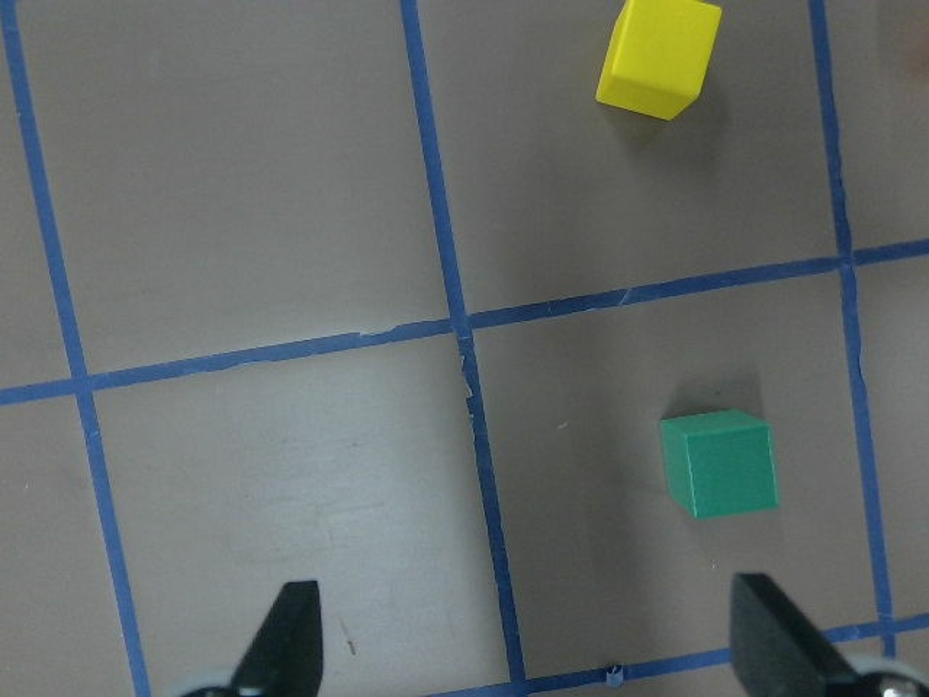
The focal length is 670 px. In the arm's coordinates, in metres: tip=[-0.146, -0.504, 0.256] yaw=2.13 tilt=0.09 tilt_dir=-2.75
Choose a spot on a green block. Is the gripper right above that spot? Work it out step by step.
Green block: at (720, 472)
Where the gripper would land: (486, 432)
Offset right in the picture ~ 0.126 m
Offset up in the picture ~ -0.017 m
Picture right, in the arm's axes = (cos(yaw), sin(yaw)) = (cos(2.13), sin(2.13)) = (-0.531, 0.848)
Picture up, in the arm's axes = (-sin(yaw), cos(yaw)) = (-0.848, -0.531)
Move = offset right * picture right + offset up * picture up = 0.126 * (-0.531, 0.848) + (-0.017) * (-0.848, -0.531) = (-0.052, 0.116) m
Target = tip + move = (-0.146, -0.504) + (-0.052, 0.116) = (-0.198, -0.388) m
Distance to move = sqrt((-0.052)**2 + 0.116**2) = 0.127 m
Lined up (within 0.02 m)? 0.127 >= 0.02, so no
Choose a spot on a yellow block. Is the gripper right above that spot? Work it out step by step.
Yellow block: at (662, 39)
Where the gripper would land: (486, 432)
Offset right in the picture ~ 0.096 m
Offset up in the picture ~ 0.215 m
Picture right, in the arm's axes = (cos(yaw), sin(yaw)) = (cos(2.13), sin(2.13)) = (-0.531, 0.848)
Picture up, in the arm's axes = (-sin(yaw), cos(yaw)) = (-0.848, -0.531)
Move = offset right * picture right + offset up * picture up = 0.096 * (-0.531, 0.848) + 0.215 * (-0.848, -0.531) = (-0.233, -0.033) m
Target = tip + move = (-0.146, -0.504) + (-0.233, -0.033) = (-0.379, -0.537) m
Distance to move = sqrt((-0.233)**2 + (-0.033)**2) = 0.235 m
Lined up (within 0.02 m)? 0.235 >= 0.02, so no
